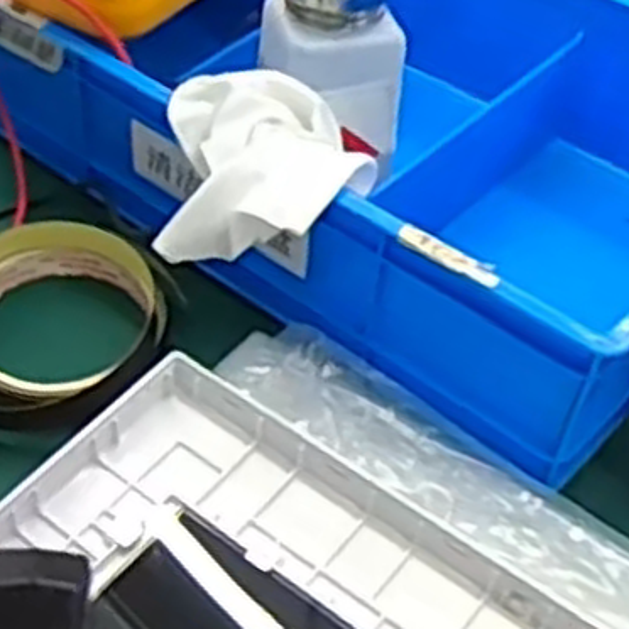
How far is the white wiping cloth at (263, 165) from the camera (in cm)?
44.2
